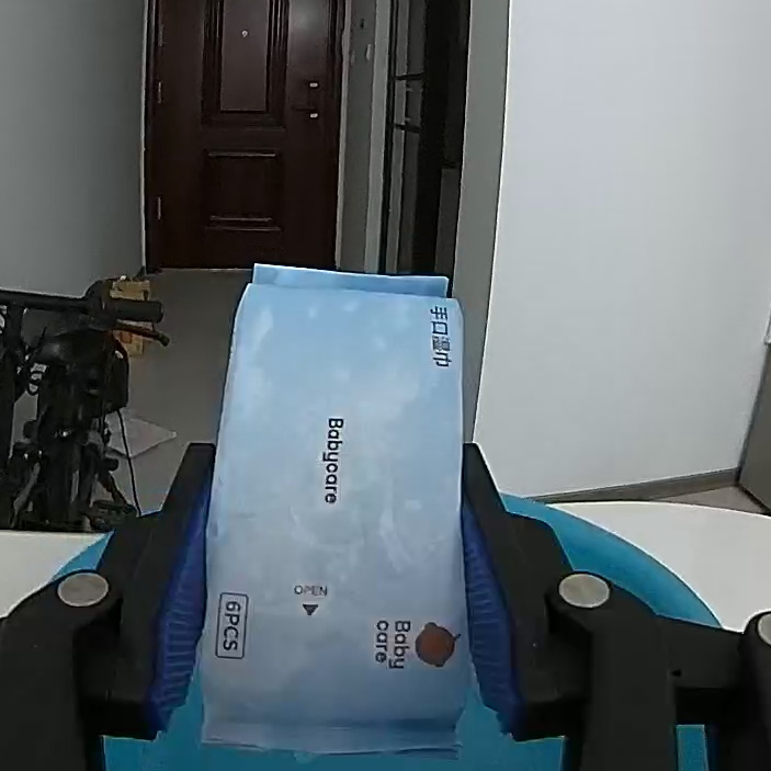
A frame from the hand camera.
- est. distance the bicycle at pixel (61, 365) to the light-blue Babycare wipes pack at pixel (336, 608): 1.30 m.
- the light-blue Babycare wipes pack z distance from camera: 0.09 m.
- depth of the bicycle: 1.27 m.
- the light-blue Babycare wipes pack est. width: 0.04 m.
